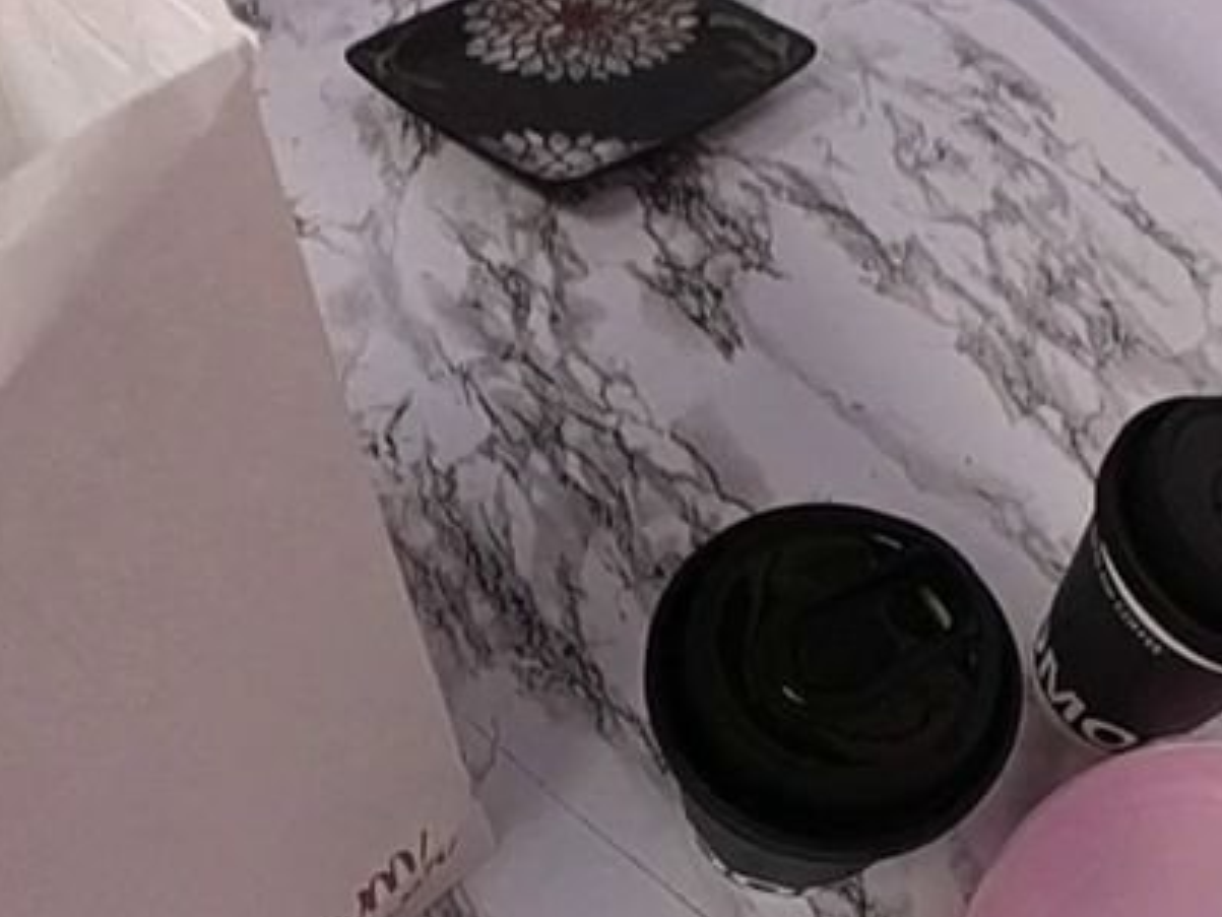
Q: Depth estimate for the black coffee cup at <827, 668>, please. A rough figure will do.
A: Approximately 9 inches.
Q: What's the black coffee cup at <827, 668>'s width? A rough figure will do.
A: Approximately 3 inches.
Q: From the camera's point of view, which is nearer: the paper bag at <89, 714> or the pink plate?
A: The paper bag.
